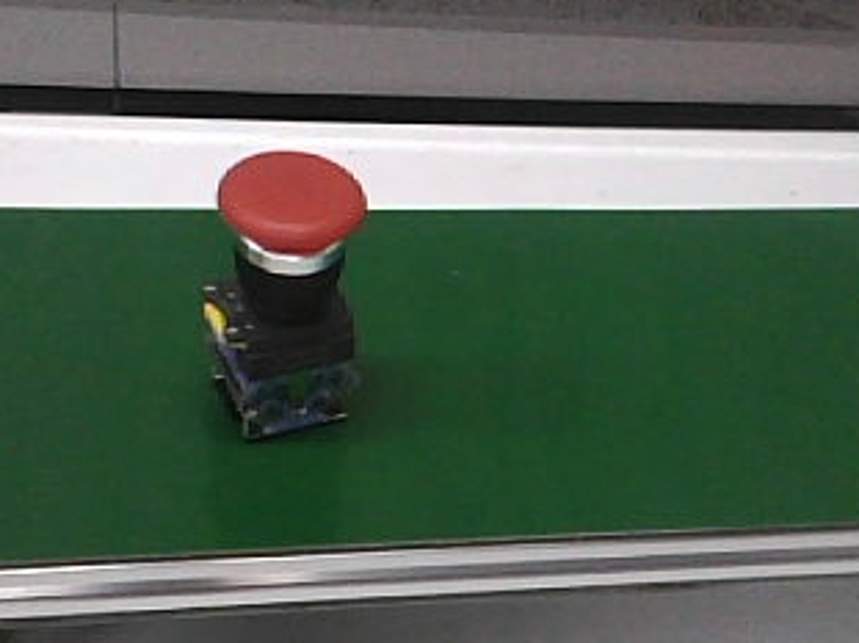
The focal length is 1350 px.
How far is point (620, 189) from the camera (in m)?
0.61
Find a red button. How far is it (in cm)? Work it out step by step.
Pixel: (294, 205)
Edge pixels: (219, 204), (365, 204)
Size in the image = 365 − 219 = 146 px
Actual size ≈ 3.7 cm
Distance = focal length × actual size / size in the image = 1350 × 3.7 / 146 = 34.2 cm
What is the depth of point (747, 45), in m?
0.63
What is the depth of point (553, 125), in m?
0.65
